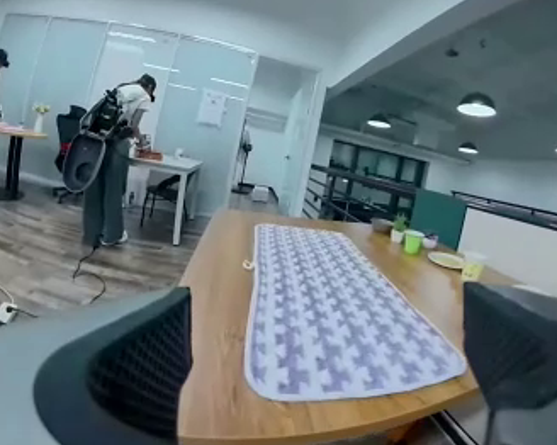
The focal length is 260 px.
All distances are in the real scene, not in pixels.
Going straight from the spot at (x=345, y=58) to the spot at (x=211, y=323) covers 3.69 m.
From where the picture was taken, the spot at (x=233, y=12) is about 3.06 m away.
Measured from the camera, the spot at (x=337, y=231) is 1.12 m away.
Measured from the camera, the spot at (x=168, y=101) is 3.40 m away.
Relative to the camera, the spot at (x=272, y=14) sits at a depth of 3.11 m.
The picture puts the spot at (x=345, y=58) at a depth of 3.01 m.
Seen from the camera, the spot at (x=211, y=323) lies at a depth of 0.46 m.
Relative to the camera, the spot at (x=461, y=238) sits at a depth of 1.00 m.
